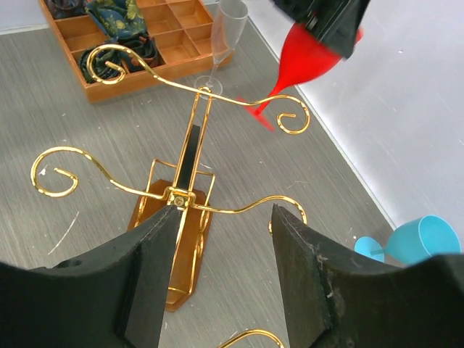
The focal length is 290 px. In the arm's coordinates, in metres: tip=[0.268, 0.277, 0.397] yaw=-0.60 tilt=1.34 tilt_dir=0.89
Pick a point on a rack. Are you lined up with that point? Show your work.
Rack: at (188, 167)
Where the gripper would land if lowered vertically: (159, 283)
Offset right in the picture ≈ -0.006 m (as if seen from straight overhead; perspective puts the point's pixel right of the landing spot)
Offset up in the picture ≈ 0.071 m
Picture right, in the arm's axes = (cos(yaw), sin(yaw)) = (cos(-0.60), sin(-0.60)) = (0.825, -0.565)
Picture up, in the arm's axes = (-sin(yaw), cos(yaw)) = (0.565, 0.825)
Move = offset right * picture right + offset up * picture up = -0.006 * (0.825, -0.565) + 0.071 * (0.565, 0.825) = (0.035, 0.062) m
New position = tip + move = (0.268, 0.277) + (0.035, 0.062) = (0.303, 0.339) m
Distance to move = sqrt(0.035^2 + 0.062^2) = 0.071 m
Lined up (within 0.02 m)? 0.071 >= 0.02, so no
